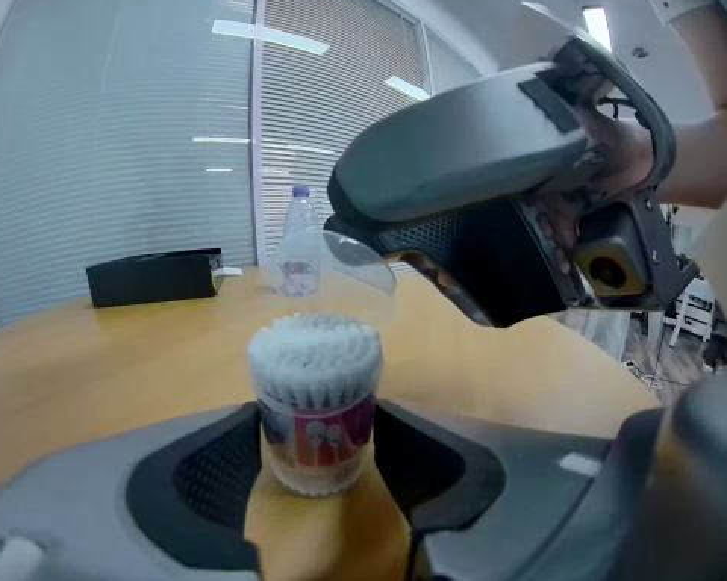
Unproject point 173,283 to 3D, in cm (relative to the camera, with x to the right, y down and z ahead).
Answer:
(-33.8, -1.3, 31.9)

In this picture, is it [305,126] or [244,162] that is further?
[305,126]

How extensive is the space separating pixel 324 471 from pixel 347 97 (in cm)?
124.7

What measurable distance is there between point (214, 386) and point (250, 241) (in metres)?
0.72

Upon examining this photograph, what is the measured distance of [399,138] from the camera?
52mm

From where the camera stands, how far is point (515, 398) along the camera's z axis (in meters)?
0.16

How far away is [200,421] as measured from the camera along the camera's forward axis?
5.5cm

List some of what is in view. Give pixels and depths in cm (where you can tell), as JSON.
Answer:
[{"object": "black box", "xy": [155, 276], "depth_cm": 29.8}, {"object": "clear lid", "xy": [358, 270]}, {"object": "small clear cotton swab container", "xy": [314, 407]}]

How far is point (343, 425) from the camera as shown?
7.1cm

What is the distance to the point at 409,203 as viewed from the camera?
0.182ft

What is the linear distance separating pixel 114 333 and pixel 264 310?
0.22 m

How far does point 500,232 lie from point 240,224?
81.7 cm

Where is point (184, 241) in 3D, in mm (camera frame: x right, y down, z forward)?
(-582, -169, 592)

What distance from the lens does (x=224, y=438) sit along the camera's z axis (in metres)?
0.05

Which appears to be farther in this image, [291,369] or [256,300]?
[256,300]

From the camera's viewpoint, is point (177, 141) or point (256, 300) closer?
point (256, 300)

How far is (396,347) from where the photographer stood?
235 millimetres

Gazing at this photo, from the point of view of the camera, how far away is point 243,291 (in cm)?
41.3
